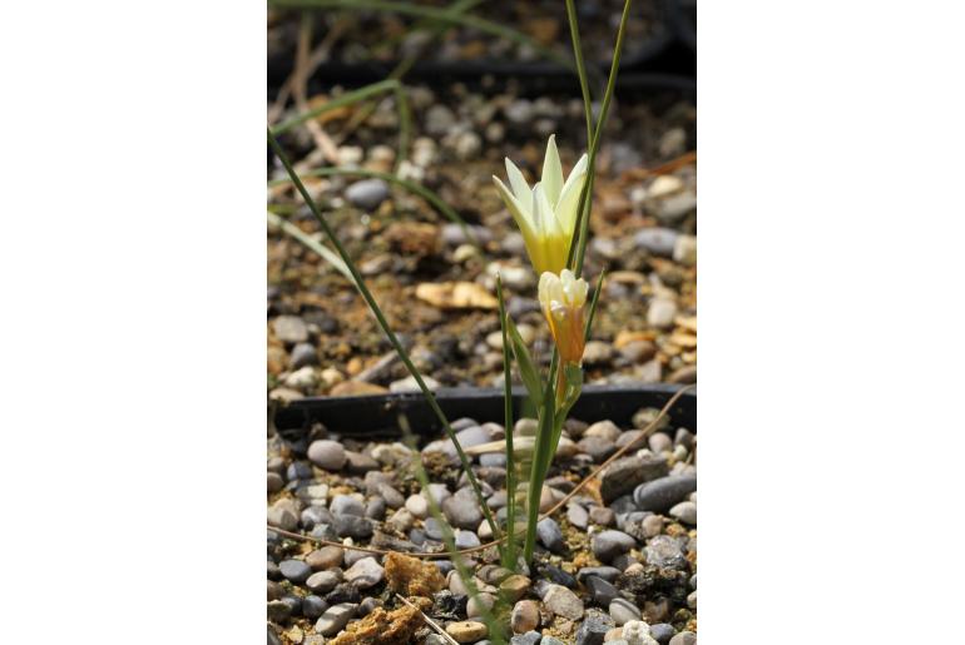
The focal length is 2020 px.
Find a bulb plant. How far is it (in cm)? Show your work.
Position in the image: (557, 312)
Edge pixels: (526, 560), (553, 135)
Size in pixels = sqrt((553 - 526)**2 + (560 - 135)**2) = 426 px
True size ~ 9.7 cm
Distance = focal length * true size / size in pixels = 2020 * 9.7 / 426 = 46.0 cm
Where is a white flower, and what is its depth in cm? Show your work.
Position in the image: (545, 208)
Edge pixels: (545, 271), (550, 135)
Size in pixels = sqrt((550 - 545)**2 + (271 - 135)**2) = 136 px
True size ~ 3.1 cm
Distance = focal length * true size / size in pixels = 2020 * 3.1 / 136 = 46.0 cm
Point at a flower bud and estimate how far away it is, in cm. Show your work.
Position in the image: (564, 312)
Edge pixels: (560, 272), (573, 363)
Size in pixels = sqrt((573 - 560)**2 + (363 - 272)**2) = 92 px
True size ~ 2.0 cm
Distance = focal length * true size / size in pixels = 2020 * 2.0 / 92 = 43.9 cm
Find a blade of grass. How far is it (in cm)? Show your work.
Position in the image: (385, 327)
Edge pixels: (268, 128), (498, 534)
Size in pixels = sqrt((498 - 268)**2 + (534 - 128)**2) = 467 px
True size ~ 11.0 cm
Distance = focal length * true size / size in pixels = 2020 * 11.0 / 467 = 47.6 cm
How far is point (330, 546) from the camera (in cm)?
51.7
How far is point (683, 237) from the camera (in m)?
0.71
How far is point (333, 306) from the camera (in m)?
0.66
